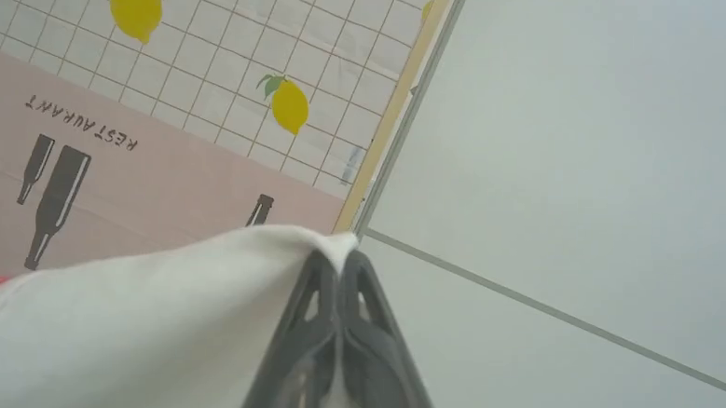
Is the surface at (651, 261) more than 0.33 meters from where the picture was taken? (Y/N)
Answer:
Y
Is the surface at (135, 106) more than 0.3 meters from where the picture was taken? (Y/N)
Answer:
Y
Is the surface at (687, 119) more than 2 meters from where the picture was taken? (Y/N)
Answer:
N
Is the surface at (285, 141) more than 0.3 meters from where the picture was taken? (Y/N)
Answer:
Y
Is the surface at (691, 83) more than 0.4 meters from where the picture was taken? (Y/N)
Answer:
Y
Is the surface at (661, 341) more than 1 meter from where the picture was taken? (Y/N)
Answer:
N
